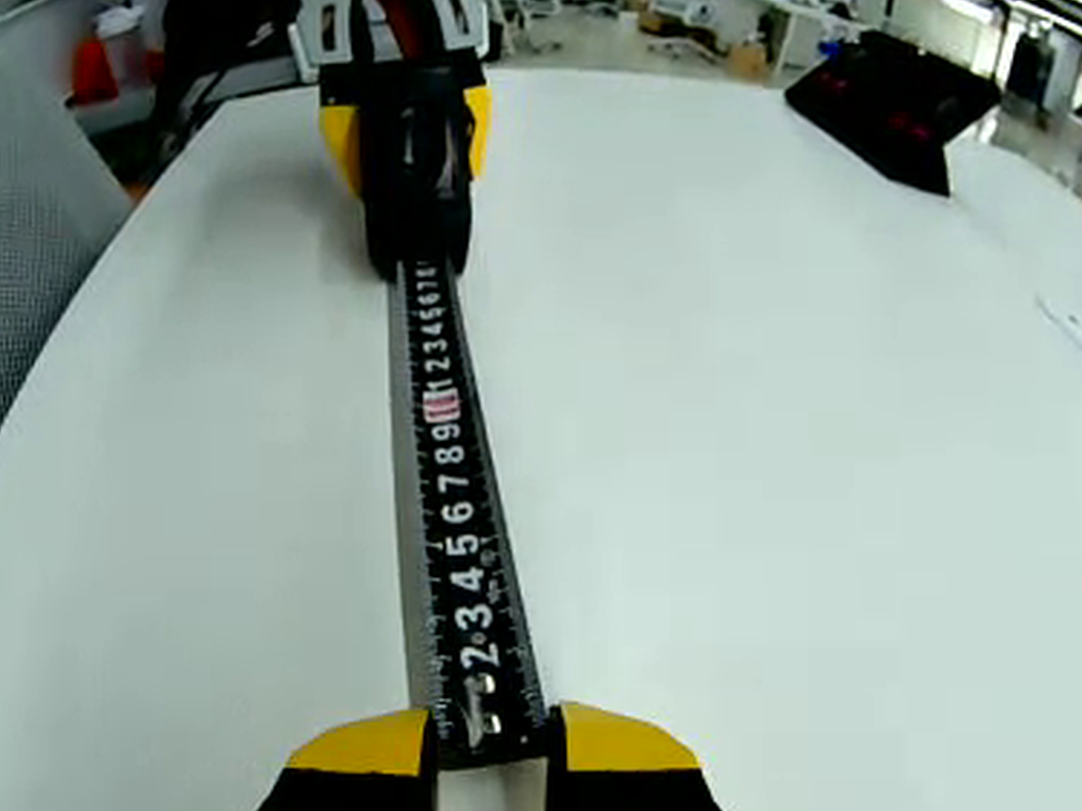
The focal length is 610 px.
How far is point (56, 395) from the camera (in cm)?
20.4
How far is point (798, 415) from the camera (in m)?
0.198
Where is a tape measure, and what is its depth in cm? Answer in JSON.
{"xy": [482, 694], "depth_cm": 11.7}
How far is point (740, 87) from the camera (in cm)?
55.4
